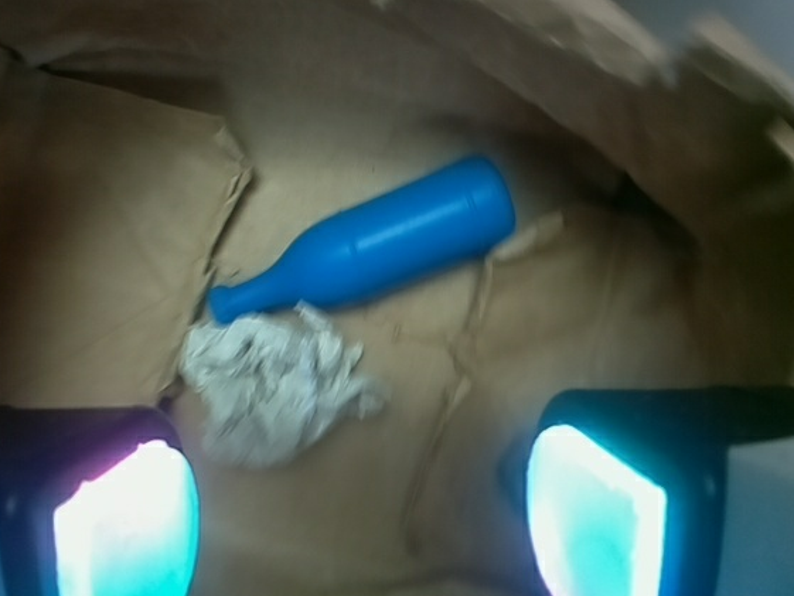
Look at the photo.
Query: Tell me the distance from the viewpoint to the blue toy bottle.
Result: The blue toy bottle sits 158 mm from the camera.
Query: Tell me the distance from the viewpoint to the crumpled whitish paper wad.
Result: The crumpled whitish paper wad sits 153 mm from the camera.
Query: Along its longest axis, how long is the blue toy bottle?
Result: A ruler laid along the blue toy bottle would read about 110 mm.
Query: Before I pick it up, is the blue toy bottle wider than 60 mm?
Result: no
